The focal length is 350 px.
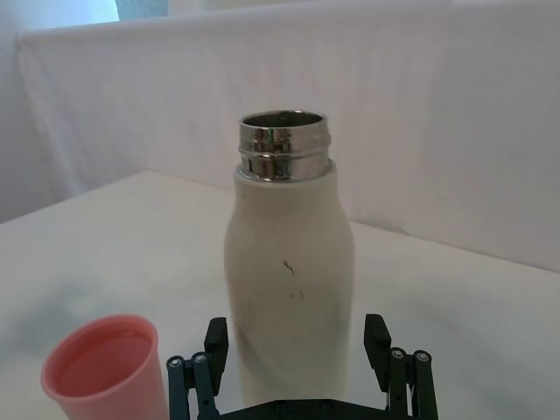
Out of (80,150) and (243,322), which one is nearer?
(243,322)

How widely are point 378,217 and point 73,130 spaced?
79.0 cm

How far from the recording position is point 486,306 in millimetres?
356

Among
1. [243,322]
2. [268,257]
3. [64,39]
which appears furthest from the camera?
[64,39]

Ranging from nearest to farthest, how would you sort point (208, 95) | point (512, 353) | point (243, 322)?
point (243, 322)
point (512, 353)
point (208, 95)

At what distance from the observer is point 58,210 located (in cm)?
62.7

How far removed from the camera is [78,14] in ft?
2.99

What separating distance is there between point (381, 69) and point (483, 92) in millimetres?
113

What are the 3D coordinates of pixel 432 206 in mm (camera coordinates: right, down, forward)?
(191, -12, 439)

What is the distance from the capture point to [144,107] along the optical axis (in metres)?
0.67

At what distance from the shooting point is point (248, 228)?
6.39 inches

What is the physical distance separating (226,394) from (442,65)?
385 mm

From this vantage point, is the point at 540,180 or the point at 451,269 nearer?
the point at 540,180

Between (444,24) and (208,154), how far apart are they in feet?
1.37

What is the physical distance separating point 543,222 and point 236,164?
1.449 feet

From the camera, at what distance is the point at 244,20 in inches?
18.56

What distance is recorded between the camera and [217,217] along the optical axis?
564 mm

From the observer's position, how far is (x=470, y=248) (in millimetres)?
438

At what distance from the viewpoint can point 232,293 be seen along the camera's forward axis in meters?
0.18

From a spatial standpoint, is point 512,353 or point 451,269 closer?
point 512,353

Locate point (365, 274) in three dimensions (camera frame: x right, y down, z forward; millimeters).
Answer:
(100, 71, 417)

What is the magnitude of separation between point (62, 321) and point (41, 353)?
0.139ft

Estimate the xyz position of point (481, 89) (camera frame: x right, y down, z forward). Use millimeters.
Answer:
(206, -131, 354)
